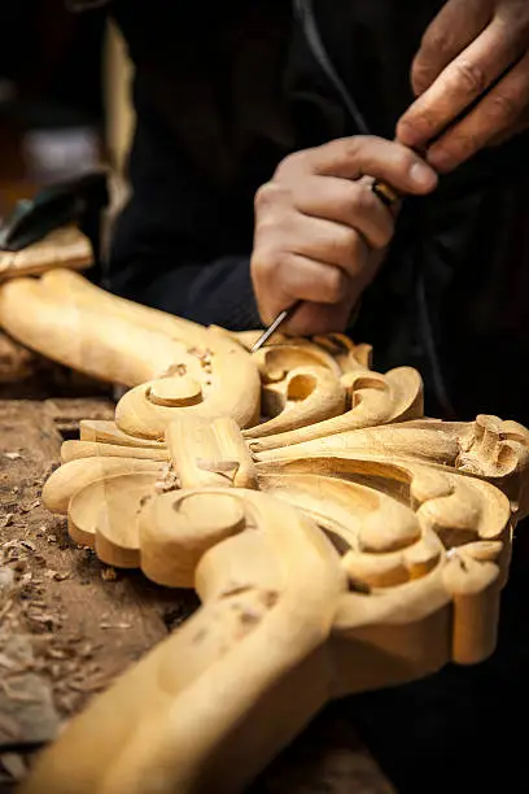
The carving chisel closer than the spot at (272,443)?
no
How far does the camera sit from the spot at (265,356)?
83.2 centimetres
Depth estimate for the spot at (527,601), please.
94.0 centimetres
What's the camera depth reading for the spot at (401,13)?
95.2 centimetres
